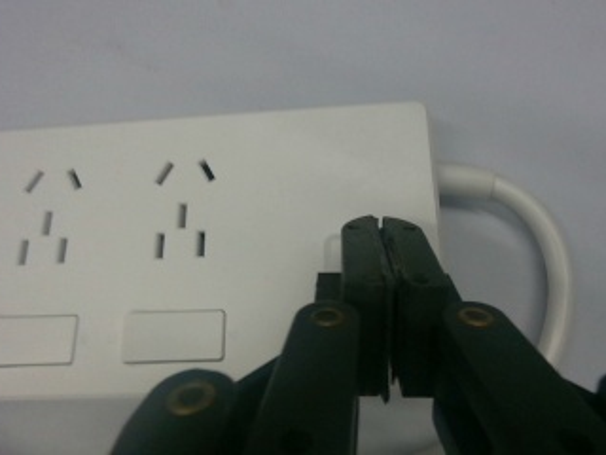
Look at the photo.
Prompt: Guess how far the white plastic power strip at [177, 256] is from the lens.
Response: ~4.8 inches

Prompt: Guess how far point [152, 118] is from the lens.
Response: ~6.6 inches

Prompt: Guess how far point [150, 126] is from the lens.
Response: ~5.4 inches

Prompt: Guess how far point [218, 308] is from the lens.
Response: ~4.6 inches

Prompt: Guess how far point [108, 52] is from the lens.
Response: ~7.1 inches

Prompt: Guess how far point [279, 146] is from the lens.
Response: ~5.0 inches

